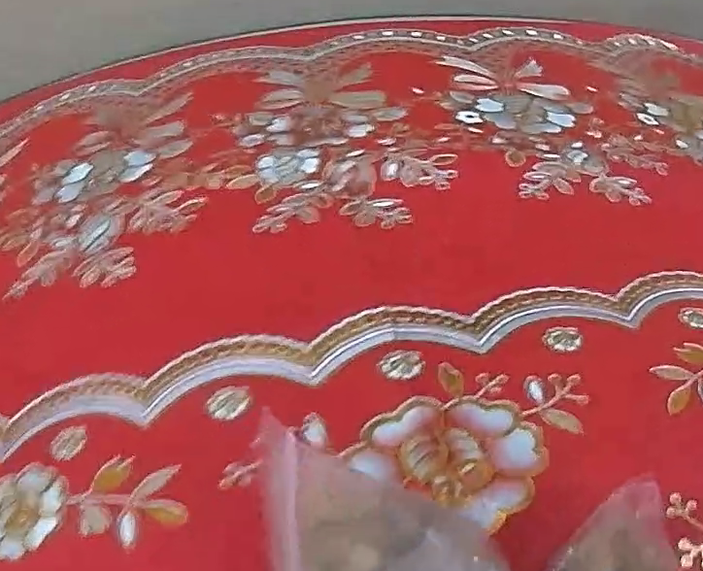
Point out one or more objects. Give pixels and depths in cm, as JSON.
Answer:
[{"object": "red flowered tablecloth", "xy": [393, 276], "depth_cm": 19.5}]

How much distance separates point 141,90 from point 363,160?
0.583ft

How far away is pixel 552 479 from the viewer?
136mm

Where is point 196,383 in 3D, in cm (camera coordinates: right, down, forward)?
(-4.5, 2.6, 16.7)

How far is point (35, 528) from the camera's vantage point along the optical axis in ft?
0.444

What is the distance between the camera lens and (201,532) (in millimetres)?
132

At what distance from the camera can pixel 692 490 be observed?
0.130 meters

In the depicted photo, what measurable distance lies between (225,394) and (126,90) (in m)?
0.264

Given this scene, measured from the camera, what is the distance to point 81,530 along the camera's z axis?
134 mm

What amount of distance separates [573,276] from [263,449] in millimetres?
117

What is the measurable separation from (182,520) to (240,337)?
2.37 inches

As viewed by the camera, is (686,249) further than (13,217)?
No

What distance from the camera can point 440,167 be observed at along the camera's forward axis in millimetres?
246

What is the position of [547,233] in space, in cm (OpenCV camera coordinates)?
(7.0, -2.1, 21.2)

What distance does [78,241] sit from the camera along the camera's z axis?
22.7cm

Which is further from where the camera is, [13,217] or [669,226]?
[13,217]

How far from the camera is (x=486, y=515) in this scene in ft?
0.428

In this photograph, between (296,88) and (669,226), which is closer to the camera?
(669,226)
